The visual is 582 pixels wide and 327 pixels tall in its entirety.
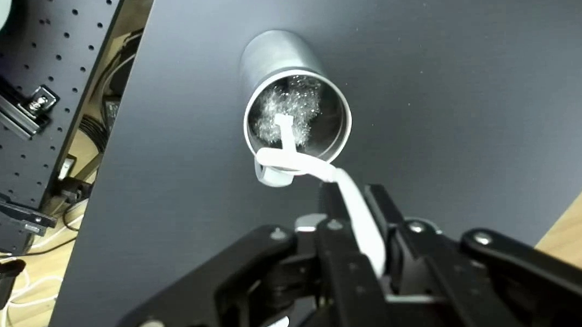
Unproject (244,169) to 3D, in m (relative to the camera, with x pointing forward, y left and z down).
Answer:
(0.574, 0.068, 0.008)

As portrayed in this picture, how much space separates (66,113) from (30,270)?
4.252ft

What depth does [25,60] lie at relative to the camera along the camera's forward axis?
48.5cm

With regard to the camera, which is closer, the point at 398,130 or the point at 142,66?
the point at 142,66

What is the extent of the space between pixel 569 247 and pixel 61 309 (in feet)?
6.095

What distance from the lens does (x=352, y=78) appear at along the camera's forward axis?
21.07 inches

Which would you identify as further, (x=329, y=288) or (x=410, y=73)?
(x=410, y=73)

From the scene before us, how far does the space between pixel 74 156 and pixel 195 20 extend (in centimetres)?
105.0

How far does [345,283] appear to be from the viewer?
9.2 centimetres

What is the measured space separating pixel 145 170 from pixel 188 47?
18.5 cm

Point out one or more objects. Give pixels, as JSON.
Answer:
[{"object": "brush", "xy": [325, 169]}]

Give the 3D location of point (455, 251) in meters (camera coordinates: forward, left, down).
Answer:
(0.110, -0.045, 0.024)

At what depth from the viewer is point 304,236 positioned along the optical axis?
13.0cm

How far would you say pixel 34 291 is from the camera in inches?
60.48

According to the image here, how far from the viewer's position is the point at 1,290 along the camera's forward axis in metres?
0.607

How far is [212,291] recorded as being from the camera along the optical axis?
0.310 ft

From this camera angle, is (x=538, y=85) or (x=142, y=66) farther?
(x=538, y=85)

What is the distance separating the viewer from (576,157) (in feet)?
2.036
